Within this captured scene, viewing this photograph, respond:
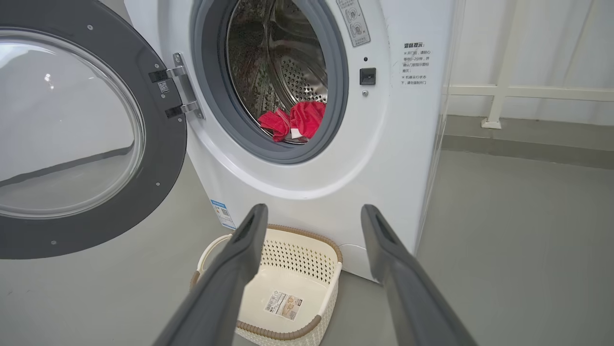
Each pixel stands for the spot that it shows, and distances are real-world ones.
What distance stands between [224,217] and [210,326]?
29.91 inches

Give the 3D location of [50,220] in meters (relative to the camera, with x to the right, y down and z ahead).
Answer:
(-0.469, 0.050, 0.411)

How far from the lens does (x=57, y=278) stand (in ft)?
2.470

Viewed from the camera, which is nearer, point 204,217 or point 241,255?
point 241,255

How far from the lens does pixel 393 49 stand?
0.284m

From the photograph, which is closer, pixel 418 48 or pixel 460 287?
pixel 418 48

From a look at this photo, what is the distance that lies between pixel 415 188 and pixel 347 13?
267 millimetres

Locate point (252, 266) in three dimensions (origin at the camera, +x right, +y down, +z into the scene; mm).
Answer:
(-20, 27, 86)

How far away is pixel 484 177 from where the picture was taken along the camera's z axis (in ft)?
2.912

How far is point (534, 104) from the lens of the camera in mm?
1046

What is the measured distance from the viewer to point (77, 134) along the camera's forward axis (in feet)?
1.378

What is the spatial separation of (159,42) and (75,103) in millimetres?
201

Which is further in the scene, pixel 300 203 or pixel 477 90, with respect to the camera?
pixel 477 90

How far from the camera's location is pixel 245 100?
0.617 m

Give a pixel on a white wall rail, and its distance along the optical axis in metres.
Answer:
(527, 91), 0.950 metres

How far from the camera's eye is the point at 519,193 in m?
0.788

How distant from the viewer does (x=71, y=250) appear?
0.448 metres

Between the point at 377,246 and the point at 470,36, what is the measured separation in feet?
4.339
